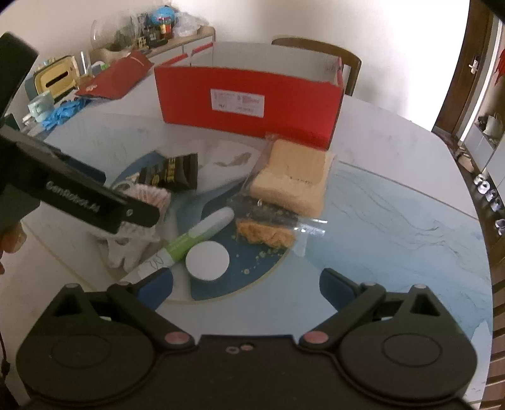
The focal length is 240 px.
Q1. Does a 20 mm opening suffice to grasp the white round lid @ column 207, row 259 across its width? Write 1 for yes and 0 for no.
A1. 0

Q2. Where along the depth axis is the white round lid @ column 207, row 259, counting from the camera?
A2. About 203 mm from the camera.

